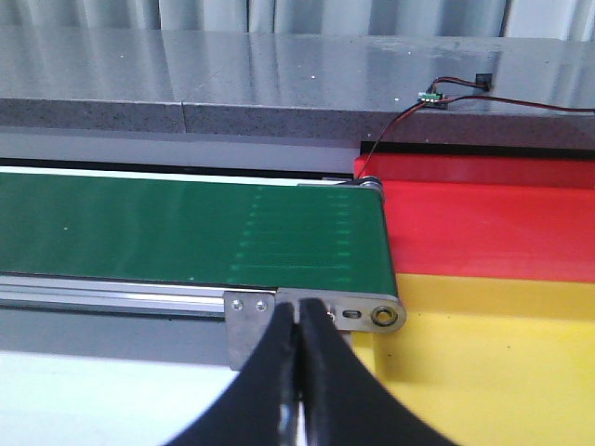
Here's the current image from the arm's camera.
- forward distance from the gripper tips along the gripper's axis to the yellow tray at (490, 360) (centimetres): 17.1
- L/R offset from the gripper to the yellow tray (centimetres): 13.4 right
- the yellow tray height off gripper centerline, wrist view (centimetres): 14.1 down
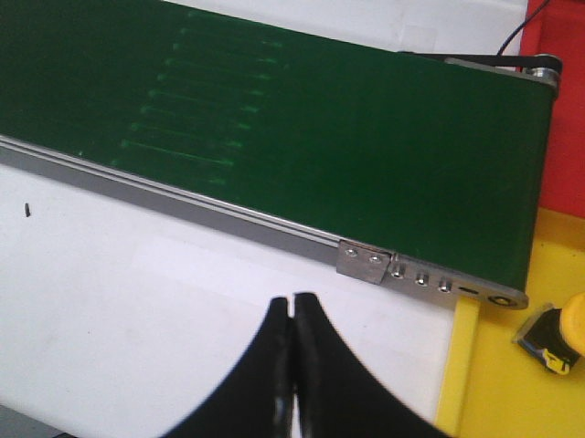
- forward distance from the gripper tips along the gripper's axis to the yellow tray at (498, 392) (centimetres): 14.4
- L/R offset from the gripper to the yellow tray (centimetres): 13.6 right
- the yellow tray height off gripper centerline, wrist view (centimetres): 15.1 down
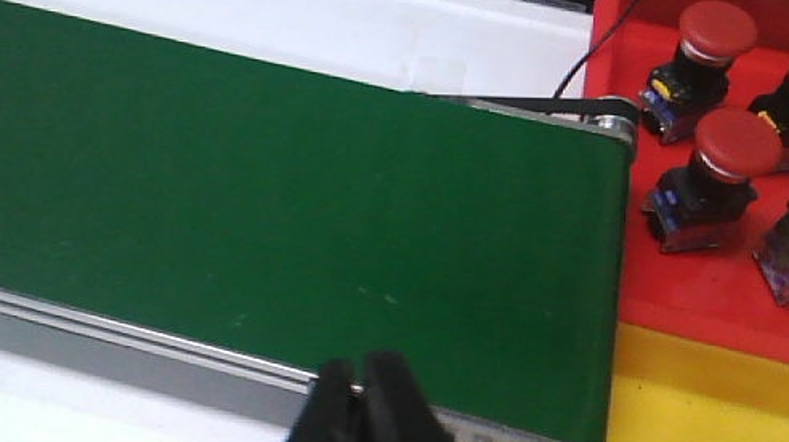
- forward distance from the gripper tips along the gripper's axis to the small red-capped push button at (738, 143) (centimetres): 24.8
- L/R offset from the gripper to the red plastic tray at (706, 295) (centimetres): 17.1 right
